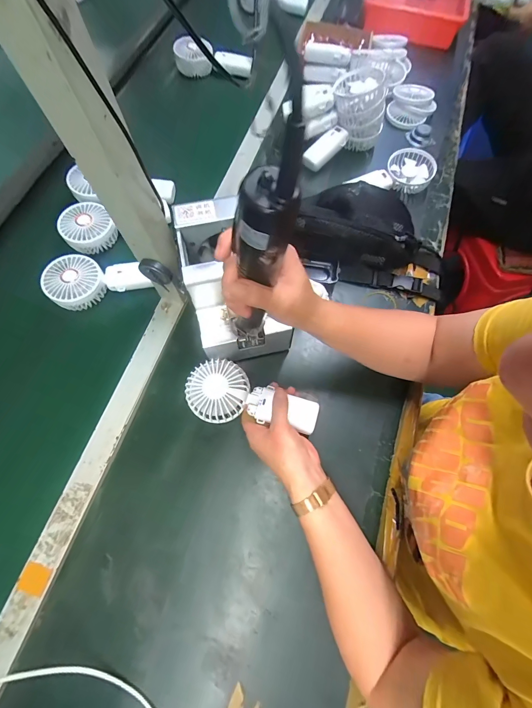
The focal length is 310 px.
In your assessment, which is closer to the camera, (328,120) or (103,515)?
(103,515)

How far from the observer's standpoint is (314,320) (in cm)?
32.2

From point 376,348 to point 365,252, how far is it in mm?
204

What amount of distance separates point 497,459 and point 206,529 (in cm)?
34.0

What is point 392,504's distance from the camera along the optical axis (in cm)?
40.7

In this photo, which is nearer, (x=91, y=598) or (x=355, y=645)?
(x=355, y=645)

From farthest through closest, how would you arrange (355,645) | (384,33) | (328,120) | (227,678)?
(384,33) > (328,120) > (227,678) > (355,645)

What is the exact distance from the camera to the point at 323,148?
58.0cm

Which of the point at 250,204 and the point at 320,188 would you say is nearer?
the point at 250,204

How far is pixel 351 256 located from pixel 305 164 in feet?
0.736

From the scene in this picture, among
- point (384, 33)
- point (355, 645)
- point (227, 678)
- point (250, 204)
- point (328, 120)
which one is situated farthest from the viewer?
point (384, 33)

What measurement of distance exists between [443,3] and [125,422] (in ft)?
3.921

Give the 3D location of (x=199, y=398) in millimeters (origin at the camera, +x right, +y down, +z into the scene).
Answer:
(-87, 59, 412)

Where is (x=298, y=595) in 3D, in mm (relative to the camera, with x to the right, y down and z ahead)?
(41, 293, 370)

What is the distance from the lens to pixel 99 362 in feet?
2.577

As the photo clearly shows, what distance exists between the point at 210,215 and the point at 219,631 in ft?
1.654

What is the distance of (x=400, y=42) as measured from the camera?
2.211ft

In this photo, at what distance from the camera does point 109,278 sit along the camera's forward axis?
1.670ft

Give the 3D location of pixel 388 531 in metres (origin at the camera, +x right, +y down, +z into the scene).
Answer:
(0.161, 0.231, 0.395)

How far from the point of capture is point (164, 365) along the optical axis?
1.553 ft

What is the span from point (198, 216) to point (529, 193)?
0.835 meters

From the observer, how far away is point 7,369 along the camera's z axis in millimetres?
690

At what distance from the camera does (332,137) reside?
0.580 meters
